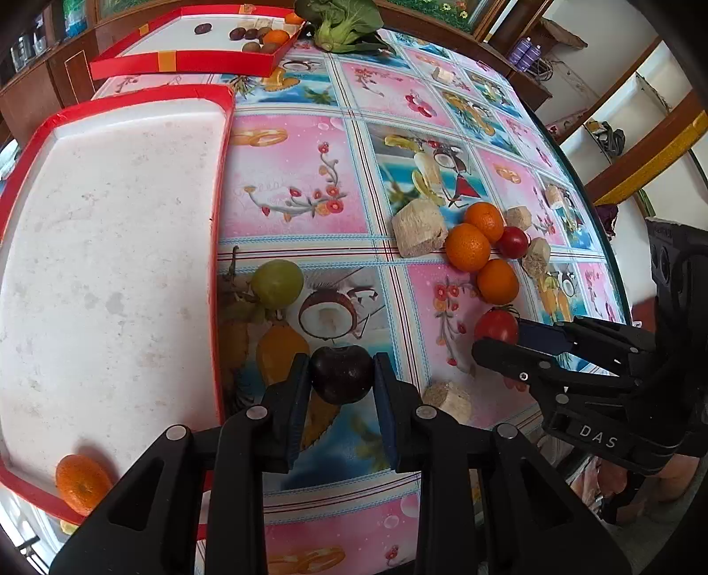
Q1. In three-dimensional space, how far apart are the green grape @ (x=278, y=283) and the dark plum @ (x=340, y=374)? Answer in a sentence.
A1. Measured in 3D, the distance from the green grape @ (x=278, y=283) to the dark plum @ (x=340, y=374) is 0.056 metres.

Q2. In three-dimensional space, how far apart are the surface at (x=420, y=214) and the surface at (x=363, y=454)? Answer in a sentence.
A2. Measured in 3D, the distance from the surface at (x=420, y=214) to the surface at (x=363, y=454) is 0.146 metres.

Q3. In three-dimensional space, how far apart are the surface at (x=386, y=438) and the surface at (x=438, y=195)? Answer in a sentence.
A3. Measured in 3D, the distance from the surface at (x=386, y=438) to the surface at (x=438, y=195) is 0.202 metres.

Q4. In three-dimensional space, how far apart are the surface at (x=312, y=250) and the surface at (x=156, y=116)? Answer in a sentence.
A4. Measured in 3D, the distance from the surface at (x=312, y=250) to the surface at (x=156, y=116) is 0.190 metres.

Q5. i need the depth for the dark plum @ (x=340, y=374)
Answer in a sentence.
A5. From where the picture was taken, the dark plum @ (x=340, y=374) is about 0.107 metres away.

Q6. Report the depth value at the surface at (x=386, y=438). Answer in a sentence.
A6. Measured from the camera, the surface at (x=386, y=438) is 0.077 metres away.

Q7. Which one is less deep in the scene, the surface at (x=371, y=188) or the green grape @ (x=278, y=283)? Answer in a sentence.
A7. Between the green grape @ (x=278, y=283) and the surface at (x=371, y=188), the nearer to the camera turns out to be the green grape @ (x=278, y=283).

